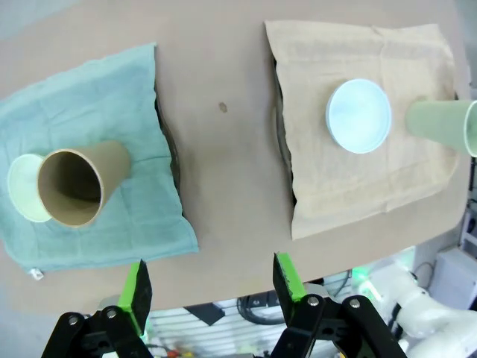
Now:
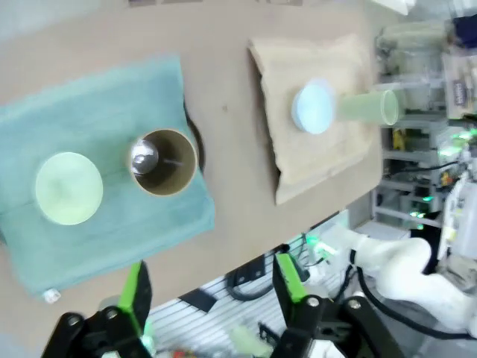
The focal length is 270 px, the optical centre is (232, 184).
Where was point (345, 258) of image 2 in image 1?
[389, 310]
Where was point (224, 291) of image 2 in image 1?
[234, 309]
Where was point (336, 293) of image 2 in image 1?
hidden
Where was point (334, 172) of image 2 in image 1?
[391, 206]
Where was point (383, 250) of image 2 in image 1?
[432, 318]
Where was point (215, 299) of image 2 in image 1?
[224, 314]
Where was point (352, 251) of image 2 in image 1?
[398, 306]
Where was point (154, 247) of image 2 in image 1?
[124, 258]
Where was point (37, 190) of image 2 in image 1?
[11, 185]
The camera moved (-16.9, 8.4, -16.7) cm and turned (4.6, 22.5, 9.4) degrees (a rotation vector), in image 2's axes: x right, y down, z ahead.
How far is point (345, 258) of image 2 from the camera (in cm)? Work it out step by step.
Same point in image 1: (389, 310)
Lens distortion: too large to triangulate
Depth by eye ≈ 86.8 cm
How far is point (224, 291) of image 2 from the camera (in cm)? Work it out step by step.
Same point in image 1: (234, 309)
Lens distortion: too large to triangulate
Depth by eye ≈ 78.8 cm
